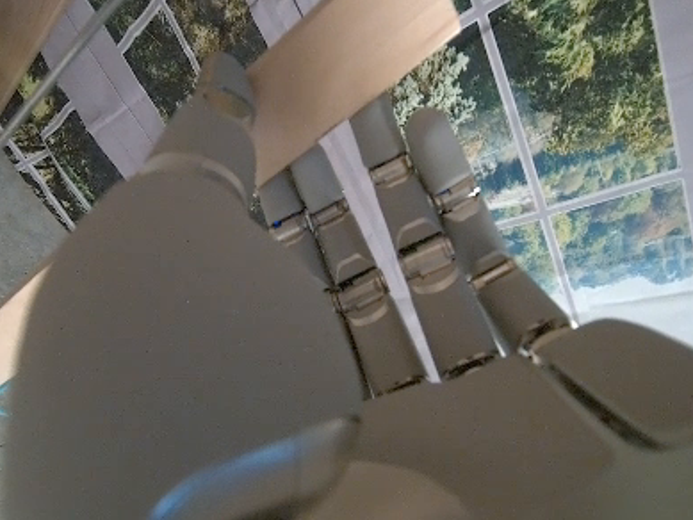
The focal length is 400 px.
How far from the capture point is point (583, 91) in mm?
380

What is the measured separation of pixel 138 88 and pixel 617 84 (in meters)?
0.60

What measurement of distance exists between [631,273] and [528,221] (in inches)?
4.59

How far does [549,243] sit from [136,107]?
60.2 cm

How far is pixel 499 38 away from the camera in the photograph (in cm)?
38.8

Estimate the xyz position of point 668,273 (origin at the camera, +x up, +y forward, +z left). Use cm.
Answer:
(-1.4, 41.9, -33.4)

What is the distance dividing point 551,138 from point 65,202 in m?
0.87

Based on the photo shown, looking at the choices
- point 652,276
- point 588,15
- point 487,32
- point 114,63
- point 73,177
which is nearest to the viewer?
point 588,15

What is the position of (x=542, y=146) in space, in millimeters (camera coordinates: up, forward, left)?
(104, 414, -199)

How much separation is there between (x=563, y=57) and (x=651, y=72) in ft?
0.23

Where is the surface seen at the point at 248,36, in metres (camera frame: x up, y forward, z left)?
(0.242, 0.481, 0.116)

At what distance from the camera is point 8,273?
0.78 metres

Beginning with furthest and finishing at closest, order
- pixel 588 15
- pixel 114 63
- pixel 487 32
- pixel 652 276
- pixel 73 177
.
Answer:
1. pixel 73 177
2. pixel 114 63
3. pixel 652 276
4. pixel 487 32
5. pixel 588 15

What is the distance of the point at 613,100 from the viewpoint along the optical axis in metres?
0.37

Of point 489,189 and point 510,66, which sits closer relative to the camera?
point 510,66

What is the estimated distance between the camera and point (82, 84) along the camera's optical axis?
0.63 m

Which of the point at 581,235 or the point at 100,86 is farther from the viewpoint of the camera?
the point at 100,86

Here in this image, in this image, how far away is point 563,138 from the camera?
403mm

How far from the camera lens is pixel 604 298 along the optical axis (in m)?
0.46

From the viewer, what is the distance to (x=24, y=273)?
0.80m

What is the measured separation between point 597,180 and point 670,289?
13.6cm

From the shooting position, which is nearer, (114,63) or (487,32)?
(487,32)

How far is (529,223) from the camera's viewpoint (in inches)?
17.87
